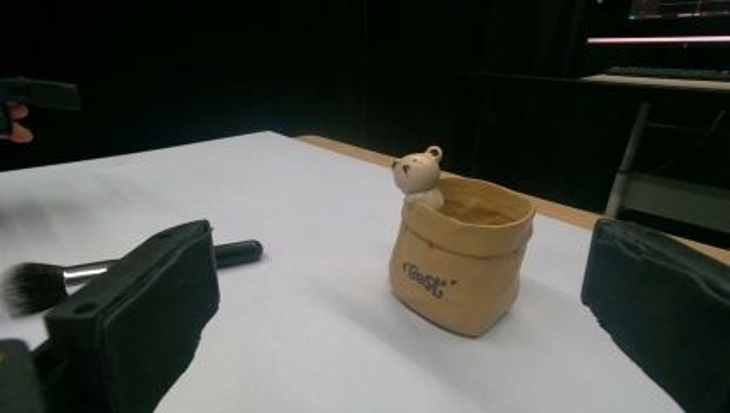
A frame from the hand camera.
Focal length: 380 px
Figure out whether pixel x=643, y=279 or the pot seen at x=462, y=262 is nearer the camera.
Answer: pixel x=643, y=279
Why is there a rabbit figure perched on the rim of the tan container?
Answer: It's a bear, not a rabbit.
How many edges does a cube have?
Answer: Twelve edges.
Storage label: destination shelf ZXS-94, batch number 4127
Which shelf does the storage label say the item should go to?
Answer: The label says it should go to shelf ZXS-94.
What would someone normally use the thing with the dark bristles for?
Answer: It is a makeup brush, normally used to apply powder or blush to the face.
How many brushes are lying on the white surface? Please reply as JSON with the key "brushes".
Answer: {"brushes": 1}
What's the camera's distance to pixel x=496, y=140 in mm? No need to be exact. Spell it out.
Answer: one thousand six hundred eighty-two millimetres
